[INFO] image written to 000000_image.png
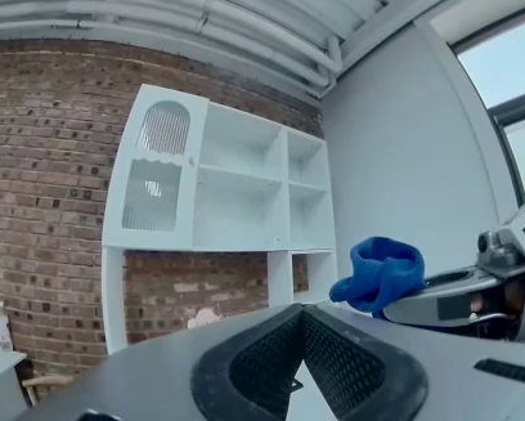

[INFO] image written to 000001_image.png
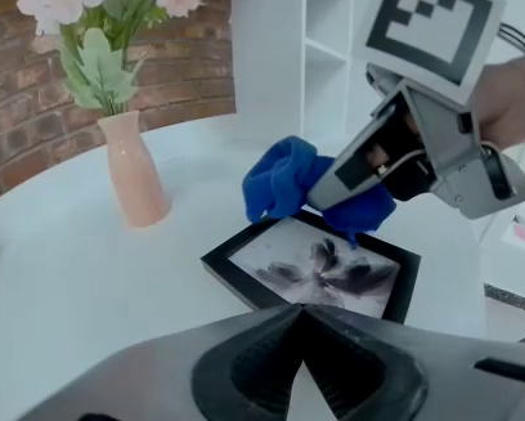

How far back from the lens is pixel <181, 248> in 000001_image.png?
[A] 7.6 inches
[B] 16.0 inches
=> A
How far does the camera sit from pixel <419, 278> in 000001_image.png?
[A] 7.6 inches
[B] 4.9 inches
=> B
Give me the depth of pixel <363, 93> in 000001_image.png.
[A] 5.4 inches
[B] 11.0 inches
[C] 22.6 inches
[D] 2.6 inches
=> C
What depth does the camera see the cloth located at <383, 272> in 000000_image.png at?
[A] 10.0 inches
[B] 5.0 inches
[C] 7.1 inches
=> B
